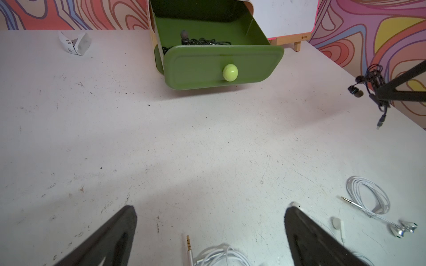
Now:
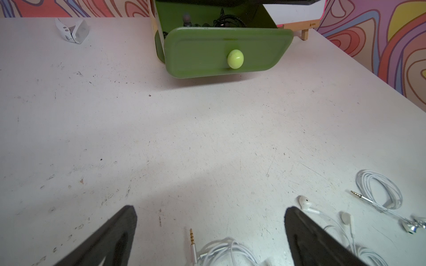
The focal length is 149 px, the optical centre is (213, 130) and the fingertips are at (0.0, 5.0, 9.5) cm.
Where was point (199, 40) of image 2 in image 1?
[196, 56]
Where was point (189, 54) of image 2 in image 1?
[187, 68]
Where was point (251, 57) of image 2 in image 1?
[245, 70]
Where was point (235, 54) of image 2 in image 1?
[230, 68]
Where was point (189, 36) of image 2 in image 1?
[187, 53]
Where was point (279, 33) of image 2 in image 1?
[270, 49]
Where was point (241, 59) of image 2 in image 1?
[236, 72]
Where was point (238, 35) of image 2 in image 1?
[233, 51]
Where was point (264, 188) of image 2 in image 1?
[258, 194]
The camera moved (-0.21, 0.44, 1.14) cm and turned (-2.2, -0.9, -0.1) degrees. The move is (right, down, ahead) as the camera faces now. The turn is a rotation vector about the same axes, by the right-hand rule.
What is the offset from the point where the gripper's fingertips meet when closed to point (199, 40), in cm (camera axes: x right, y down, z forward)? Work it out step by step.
In image 1: (196, 56)
Lens distortion: small
With the camera's turn undone = (196, 56) rotated by (2.2, 0.9, 0.1) degrees = (198, 49)
Shift in y = 49 − 40 = 9 px, too small to triangulate
Estimated depth ≈ 18.5 cm
Right of the camera ≈ -1.7 cm
Down from the camera ≈ -10.5 cm
From the fingertips = (right, down, depth) − fingertips = (-1.7, -10.5, 18.5) − (0.0, 5.0, 9.5) = (-1.7, -15.5, 9.0) cm
If I closed now, would that point be between the fingertips? no
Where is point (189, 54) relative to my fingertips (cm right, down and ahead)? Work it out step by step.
In image 1: (187, 68)
Lens distortion: small
With the camera's turn undone = (187, 68) rotated by (2.2, 0.9, 0.1) degrees = (189, 61)
Shift in y = 61 − 54 = 7 px, too small to triangulate
Estimated depth ≈ 19.4 cm
Right of the camera ≈ -3.2 cm
Down from the camera ≈ -9.3 cm
From the fingertips = (right, down, depth) − fingertips = (-3.2, -9.3, 19.4) − (0.0, 5.0, 9.5) = (-3.2, -14.3, 9.9) cm
If I closed now, would that point be between the fingertips? no
